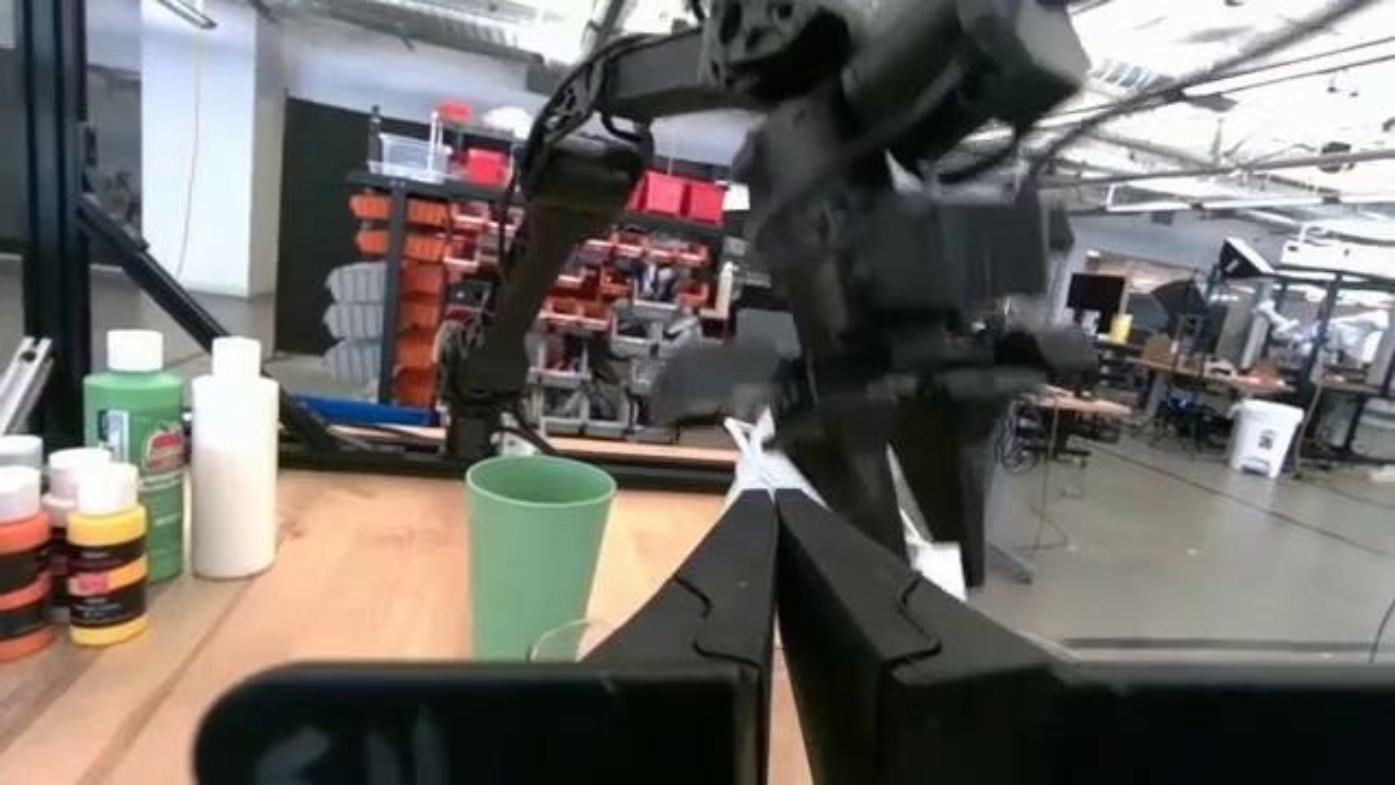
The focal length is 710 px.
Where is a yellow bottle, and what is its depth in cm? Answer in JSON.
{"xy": [110, 565], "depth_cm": 39.1}
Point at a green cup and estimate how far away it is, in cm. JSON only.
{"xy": [519, 546], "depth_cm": 38.3}
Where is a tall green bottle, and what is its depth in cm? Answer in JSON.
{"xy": [134, 393], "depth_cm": 43.3}
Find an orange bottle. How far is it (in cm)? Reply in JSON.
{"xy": [35, 629], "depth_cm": 38.3}
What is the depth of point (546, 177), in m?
0.502
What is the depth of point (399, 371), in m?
2.481
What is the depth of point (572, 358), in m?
2.368
